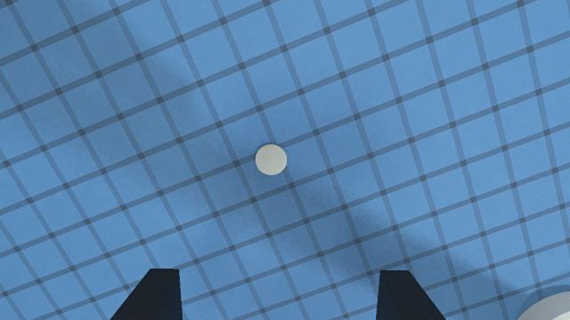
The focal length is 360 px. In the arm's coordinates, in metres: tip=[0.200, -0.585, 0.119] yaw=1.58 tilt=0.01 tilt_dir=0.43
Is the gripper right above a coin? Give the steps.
Coin: at (271, 159)
Spot straight below the gripper: (280, 177)
Offset right in the image ~ -0.006 m
Offset up in the image ~ 0.013 m
Image right, in the arm's axes = (cos(yaw), sin(yaw)) = (cos(1.58), sin(1.58)) = (-0.009, 1.000)
Image up, in the arm's axes = (-sin(yaw), cos(yaw)) = (-1.000, -0.009)
Move = offset right * image right + offset up * image up = -0.006 * (-0.009, 1.000) + 0.013 * (-1.000, -0.009) = (-0.013, -0.006) m
Target = tip + move = (0.200, -0.585) + (-0.013, -0.006) = (0.187, -0.591) m
Distance to move = sqrt((-0.013)**2 + (-0.006)**2) = 0.014 m
Lined up (within 0.02 m)? 0.014 < 0.02, so yes
